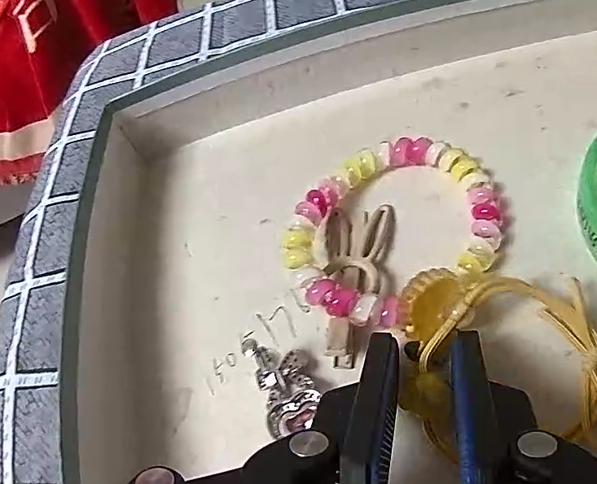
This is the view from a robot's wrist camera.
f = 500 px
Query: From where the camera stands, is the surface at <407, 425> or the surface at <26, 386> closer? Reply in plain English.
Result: Of the surface at <407, 425> and the surface at <26, 386>, the shallower in depth is the surface at <407, 425>.
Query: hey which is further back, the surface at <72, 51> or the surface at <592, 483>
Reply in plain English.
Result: Between the surface at <592, 483> and the surface at <72, 51>, the one that lies farther from the camera is the surface at <72, 51>.
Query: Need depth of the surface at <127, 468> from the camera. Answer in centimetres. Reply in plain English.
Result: Along the camera's viewing axis, the surface at <127, 468> is 13.1 centimeters out.
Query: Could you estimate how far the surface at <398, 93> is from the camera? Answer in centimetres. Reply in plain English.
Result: The camera is separated from the surface at <398, 93> by 19.3 centimeters.
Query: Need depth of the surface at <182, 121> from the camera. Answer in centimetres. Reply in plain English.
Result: From the lens, the surface at <182, 121> is about 20.6 centimeters away.
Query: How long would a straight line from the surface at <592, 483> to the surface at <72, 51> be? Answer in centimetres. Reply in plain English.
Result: The segment joining the surface at <592, 483> and the surface at <72, 51> has a length of 76.2 centimeters.
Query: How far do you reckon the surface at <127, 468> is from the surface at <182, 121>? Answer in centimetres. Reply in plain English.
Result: Measured in 3D, the distance from the surface at <127, 468> to the surface at <182, 121> is 13.6 centimeters.
